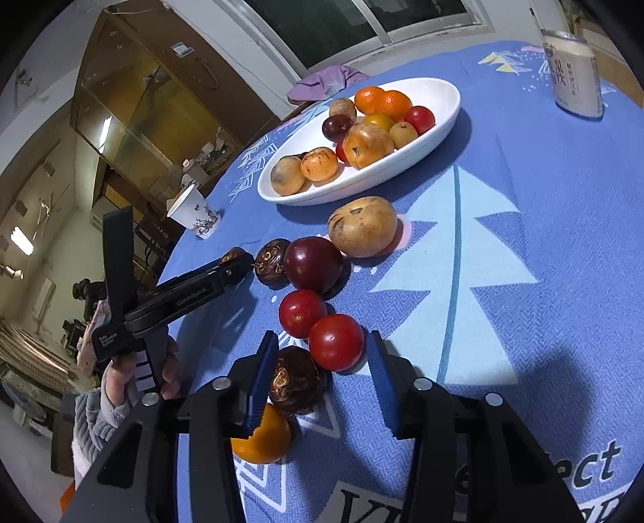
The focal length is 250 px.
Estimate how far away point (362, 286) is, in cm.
16.2
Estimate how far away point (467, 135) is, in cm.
17.8
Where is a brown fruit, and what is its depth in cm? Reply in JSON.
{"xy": [363, 225], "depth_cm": 14.5}
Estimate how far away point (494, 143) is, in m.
0.15
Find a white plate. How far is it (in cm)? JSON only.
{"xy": [434, 93], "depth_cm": 20.7}
